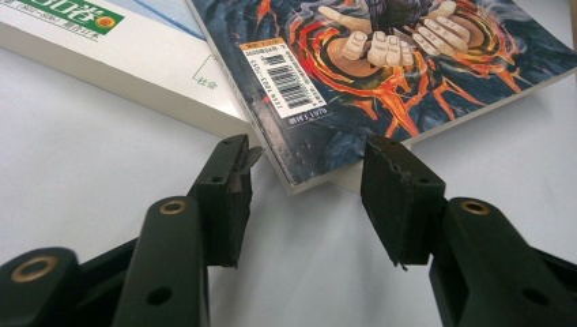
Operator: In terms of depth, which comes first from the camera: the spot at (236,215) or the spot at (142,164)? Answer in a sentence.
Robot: Of the spot at (236,215) and the spot at (142,164), the one in front from the camera's view is the spot at (236,215).
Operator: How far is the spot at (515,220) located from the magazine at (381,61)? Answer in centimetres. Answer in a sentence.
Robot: Between the spot at (515,220) and the magazine at (381,61), the distance is 9.6 centimetres.
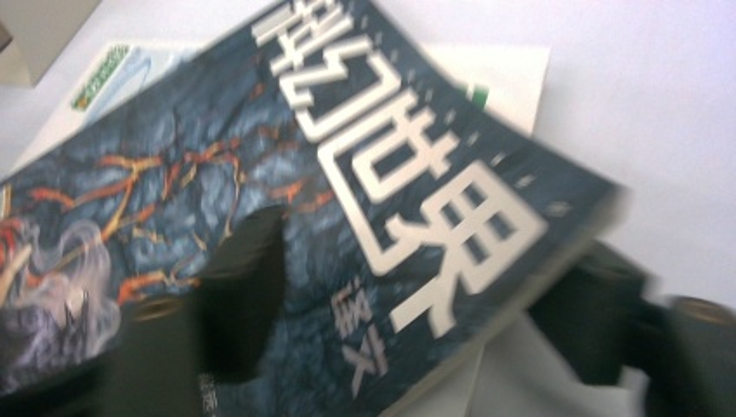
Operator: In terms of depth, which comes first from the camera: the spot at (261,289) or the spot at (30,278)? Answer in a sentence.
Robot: Of the spot at (261,289) and the spot at (30,278), the one in front from the camera's view is the spot at (261,289).
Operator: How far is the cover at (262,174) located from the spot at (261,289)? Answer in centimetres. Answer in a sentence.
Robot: Between the cover at (262,174) and the spot at (261,289), the distance is 7.2 centimetres.
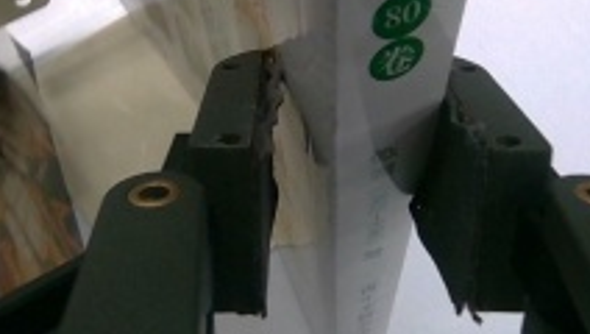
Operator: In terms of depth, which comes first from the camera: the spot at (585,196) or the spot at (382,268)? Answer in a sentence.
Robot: Of the spot at (585,196) and the spot at (382,268), the one in front from the camera's view is the spot at (585,196).
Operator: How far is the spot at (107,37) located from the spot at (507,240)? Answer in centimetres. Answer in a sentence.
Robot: Between the spot at (107,37) and the spot at (507,240), the distance is 23.1 centimetres.
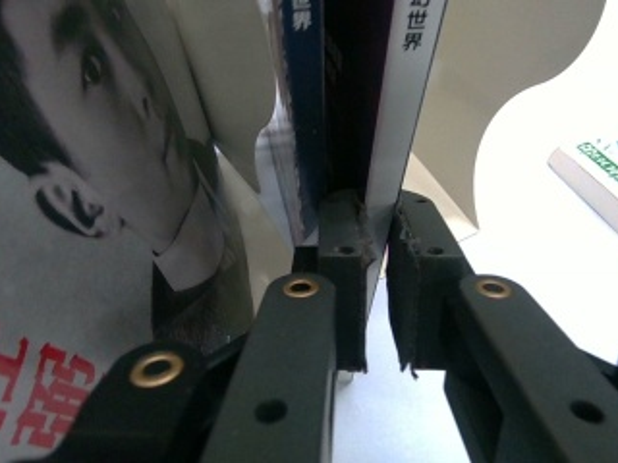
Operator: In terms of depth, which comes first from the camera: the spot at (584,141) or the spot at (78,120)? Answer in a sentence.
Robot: Of the spot at (584,141) and the spot at (78,120), the one in front from the camera's view is the spot at (78,120).
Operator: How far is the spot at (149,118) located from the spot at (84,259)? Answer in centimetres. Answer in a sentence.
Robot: Between the spot at (149,118) and the spot at (84,259), the distance is 6.6 centimetres.
